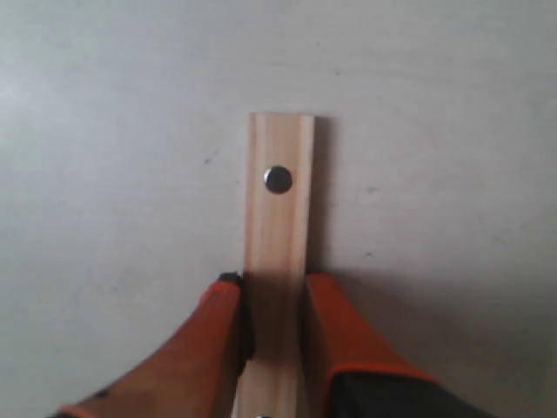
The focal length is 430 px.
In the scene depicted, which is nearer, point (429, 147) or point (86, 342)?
point (429, 147)

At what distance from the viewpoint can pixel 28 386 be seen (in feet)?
0.46

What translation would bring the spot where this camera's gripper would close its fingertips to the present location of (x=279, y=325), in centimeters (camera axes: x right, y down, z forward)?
(0.1, -0.1, -2.1)

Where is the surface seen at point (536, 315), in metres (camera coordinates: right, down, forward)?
(0.066, 0.032, 0.110)

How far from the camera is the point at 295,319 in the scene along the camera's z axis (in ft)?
0.30

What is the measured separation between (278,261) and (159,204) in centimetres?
3.8

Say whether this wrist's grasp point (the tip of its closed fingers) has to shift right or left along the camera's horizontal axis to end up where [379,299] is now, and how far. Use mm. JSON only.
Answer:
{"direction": "right", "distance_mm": 28}

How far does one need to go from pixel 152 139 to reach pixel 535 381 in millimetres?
120

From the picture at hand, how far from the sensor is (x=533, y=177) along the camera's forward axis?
4.11 inches

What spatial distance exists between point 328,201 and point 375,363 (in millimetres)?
49

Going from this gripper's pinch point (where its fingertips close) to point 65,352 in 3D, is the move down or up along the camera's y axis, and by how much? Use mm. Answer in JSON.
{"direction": "down", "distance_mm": 19}

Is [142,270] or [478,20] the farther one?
[142,270]

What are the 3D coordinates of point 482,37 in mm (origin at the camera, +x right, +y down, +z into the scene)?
(48, -36, 101)

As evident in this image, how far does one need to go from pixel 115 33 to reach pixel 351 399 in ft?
0.34

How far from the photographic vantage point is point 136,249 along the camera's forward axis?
0.12 metres

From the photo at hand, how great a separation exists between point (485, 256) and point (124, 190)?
9.8 centimetres

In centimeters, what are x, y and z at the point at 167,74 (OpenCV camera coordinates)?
(-2.9, -3.1, 11.4)

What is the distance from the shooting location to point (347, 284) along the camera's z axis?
0.12 metres

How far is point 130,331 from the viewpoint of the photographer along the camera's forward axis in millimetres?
131

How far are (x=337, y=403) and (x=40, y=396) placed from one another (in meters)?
0.12

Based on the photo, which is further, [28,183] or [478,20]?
[28,183]

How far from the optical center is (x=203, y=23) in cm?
11.0

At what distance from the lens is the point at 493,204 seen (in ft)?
0.35

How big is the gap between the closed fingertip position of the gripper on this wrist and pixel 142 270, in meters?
0.04

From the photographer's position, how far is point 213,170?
0.383 feet
